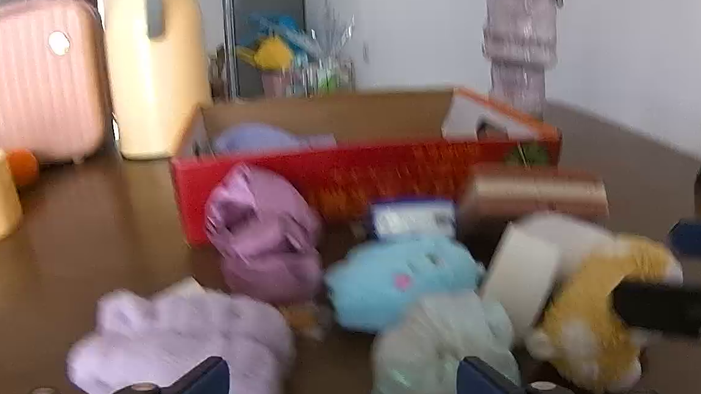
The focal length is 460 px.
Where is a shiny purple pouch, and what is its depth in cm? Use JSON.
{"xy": [265, 240], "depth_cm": 24.4}
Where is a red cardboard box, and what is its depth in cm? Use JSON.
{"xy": [365, 176], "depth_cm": 34.5}
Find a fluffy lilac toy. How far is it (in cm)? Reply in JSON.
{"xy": [183, 350], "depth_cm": 18.3}
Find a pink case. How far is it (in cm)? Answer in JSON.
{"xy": [12, 82], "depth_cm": 46.9}
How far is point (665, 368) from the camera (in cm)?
21.1
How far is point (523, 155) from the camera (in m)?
0.365
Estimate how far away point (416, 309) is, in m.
0.190
